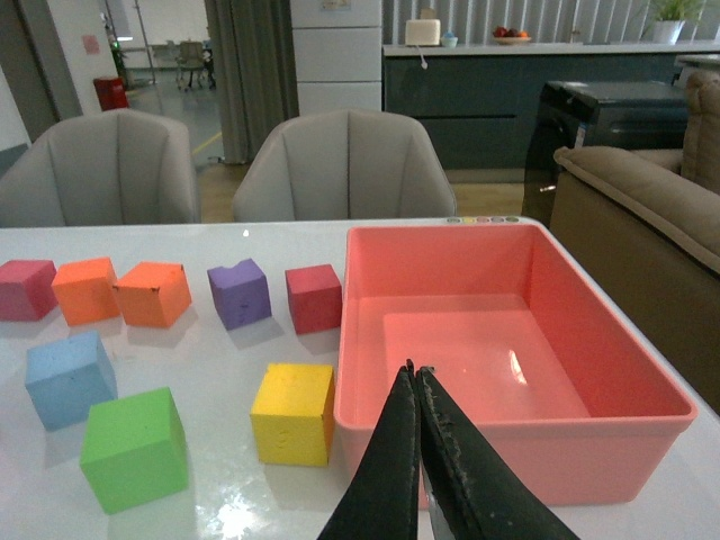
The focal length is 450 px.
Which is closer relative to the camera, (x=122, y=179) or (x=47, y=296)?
(x=47, y=296)

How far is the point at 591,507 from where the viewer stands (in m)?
0.350

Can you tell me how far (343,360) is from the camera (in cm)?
34.1

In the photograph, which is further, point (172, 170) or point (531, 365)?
point (172, 170)

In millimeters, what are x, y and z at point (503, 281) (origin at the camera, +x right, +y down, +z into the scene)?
(190, 9, 597)

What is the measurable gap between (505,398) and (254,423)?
0.247m

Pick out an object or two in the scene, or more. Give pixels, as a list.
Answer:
- pink bin [506, 429]

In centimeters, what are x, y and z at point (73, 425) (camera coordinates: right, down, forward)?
(-27.8, 14.6, 43.0)

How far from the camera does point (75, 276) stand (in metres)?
0.557

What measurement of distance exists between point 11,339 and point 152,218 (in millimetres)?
526

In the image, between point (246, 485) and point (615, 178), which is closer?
point (246, 485)

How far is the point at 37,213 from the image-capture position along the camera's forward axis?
102.1 centimetres

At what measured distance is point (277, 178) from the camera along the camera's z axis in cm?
97.5

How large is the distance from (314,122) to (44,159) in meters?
0.625

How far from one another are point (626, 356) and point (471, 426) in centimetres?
35.7

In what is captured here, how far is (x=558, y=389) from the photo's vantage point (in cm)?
45.6

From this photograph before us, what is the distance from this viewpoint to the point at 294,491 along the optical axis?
367mm

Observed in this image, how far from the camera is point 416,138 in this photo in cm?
98.0
